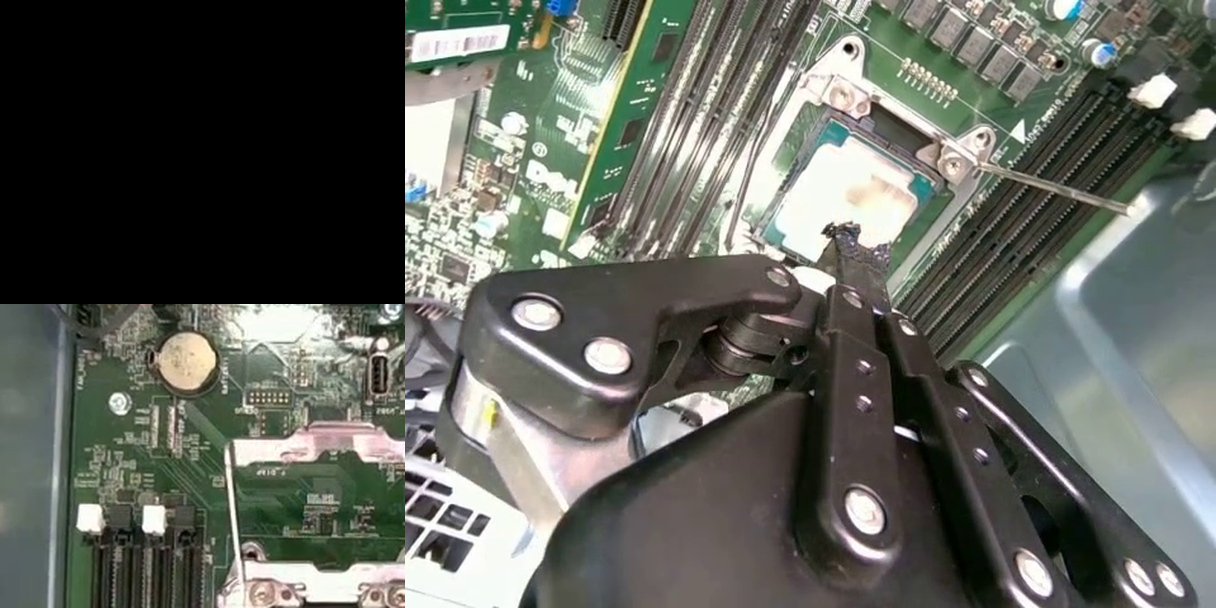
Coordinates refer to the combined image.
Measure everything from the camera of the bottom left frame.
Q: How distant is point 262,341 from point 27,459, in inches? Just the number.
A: 3.4
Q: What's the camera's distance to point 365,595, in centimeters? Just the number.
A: 19.4
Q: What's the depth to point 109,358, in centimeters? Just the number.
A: 22.3
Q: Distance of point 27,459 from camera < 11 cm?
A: Nope
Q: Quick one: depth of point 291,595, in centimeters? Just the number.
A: 19.8
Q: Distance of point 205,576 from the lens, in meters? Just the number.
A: 0.208
